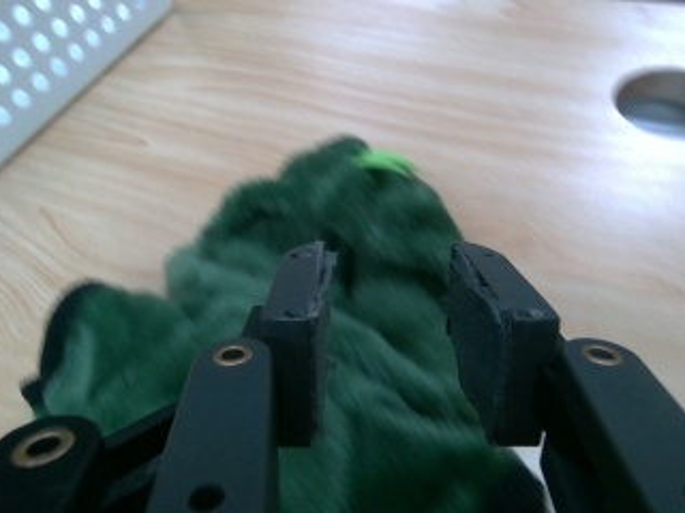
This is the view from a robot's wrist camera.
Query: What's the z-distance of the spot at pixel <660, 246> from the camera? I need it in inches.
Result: 6.8 in
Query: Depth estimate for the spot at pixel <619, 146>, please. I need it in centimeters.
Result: 20.2 cm
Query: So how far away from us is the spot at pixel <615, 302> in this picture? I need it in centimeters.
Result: 16.3 cm
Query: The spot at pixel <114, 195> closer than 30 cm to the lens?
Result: yep
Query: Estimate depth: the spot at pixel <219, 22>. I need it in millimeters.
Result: 323 mm
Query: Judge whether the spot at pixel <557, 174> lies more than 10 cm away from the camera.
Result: yep
